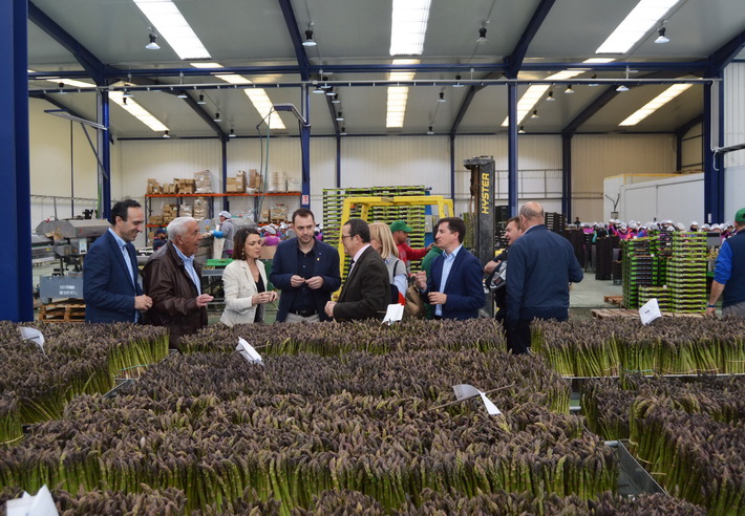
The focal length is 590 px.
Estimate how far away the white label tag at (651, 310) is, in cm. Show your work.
Endpoints: (647, 301), (653, 321)
Real span ≈ 10.8 cm
Apparent span = √((653 - 647)² + (321 - 301)²) = 21 px
Distance = focal length · real span / apparent span = 590 · 10.8 / 21 = 303.4 cm
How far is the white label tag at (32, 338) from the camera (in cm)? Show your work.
Endpoints: (19, 328), (44, 343)
Real span ≈ 13.2 cm
Apparent span = √((44 - 19)² + (343 - 328)²) = 29 px
Distance = focal length · real span / apparent span = 590 · 13.2 / 29 = 268.6 cm
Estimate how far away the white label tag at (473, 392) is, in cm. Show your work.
Endpoints: (453, 391), (501, 412)
Real span ≈ 15.7 cm
Apparent span = √((501 - 453)² + (412 - 391)²) = 52 px
Distance = focal length · real span / apparent span = 590 · 15.7 / 52 = 178.1 cm
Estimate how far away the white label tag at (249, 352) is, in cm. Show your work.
Endpoints: (238, 339), (263, 364)
Real span ≈ 14.7 cm
Apparent span = √((263 - 238)² + (364 - 339)²) = 35 px
Distance = focal length · real span / apparent span = 590 · 14.7 / 35 = 247.8 cm
